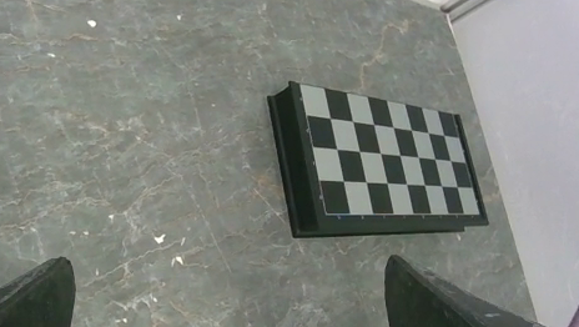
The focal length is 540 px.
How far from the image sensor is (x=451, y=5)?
95.5 centimetres

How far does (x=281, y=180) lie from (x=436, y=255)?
0.26 metres

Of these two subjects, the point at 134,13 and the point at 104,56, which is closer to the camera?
the point at 104,56

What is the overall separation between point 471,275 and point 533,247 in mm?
170

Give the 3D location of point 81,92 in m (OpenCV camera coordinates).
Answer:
(-0.176, -0.060, 0.446)

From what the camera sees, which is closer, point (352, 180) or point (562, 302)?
point (352, 180)

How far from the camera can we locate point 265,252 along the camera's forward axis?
1.703 feet

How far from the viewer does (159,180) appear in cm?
46.8

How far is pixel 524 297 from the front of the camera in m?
0.81

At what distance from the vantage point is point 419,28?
86.7 centimetres

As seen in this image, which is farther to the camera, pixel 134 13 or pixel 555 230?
pixel 555 230

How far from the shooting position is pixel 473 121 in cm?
88.8

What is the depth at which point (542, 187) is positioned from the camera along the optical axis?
0.86 meters

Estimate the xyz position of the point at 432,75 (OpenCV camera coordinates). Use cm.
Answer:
(21.0, -13.0, 84.2)

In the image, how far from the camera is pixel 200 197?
0.49 metres

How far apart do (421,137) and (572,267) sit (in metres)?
0.34

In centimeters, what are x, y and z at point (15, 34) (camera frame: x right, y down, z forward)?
(-22.3, -10.5, 42.5)

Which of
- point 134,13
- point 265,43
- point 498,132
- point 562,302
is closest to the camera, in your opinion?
point 134,13

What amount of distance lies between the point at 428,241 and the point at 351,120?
20.2cm

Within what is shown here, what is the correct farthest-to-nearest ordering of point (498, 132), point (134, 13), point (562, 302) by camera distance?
point (498, 132) → point (562, 302) → point (134, 13)

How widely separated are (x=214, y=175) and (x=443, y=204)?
313mm

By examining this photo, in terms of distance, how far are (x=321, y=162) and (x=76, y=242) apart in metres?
0.26

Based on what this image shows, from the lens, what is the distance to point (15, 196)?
38.1cm
